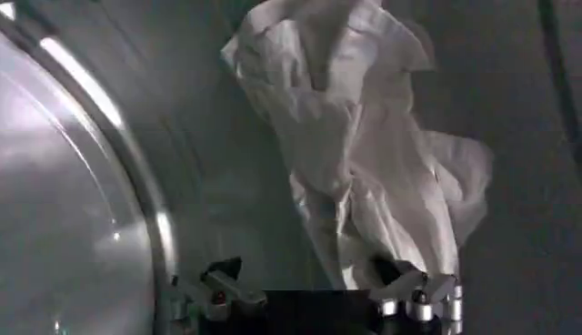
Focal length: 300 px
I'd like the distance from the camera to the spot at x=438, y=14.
11.5in
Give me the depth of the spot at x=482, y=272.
11.1in
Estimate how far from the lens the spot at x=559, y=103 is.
10.2in
